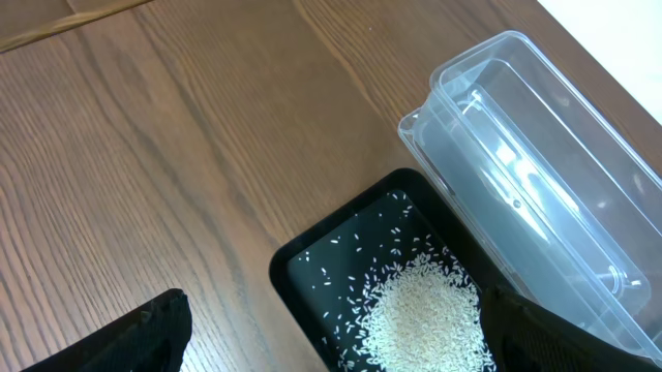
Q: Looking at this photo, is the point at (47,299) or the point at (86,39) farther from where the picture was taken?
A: point at (86,39)
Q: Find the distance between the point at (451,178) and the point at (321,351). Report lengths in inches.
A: 9.1
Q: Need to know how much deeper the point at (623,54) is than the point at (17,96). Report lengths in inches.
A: 4.2
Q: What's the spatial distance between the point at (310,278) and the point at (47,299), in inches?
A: 9.6
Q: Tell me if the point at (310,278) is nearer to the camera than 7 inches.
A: No
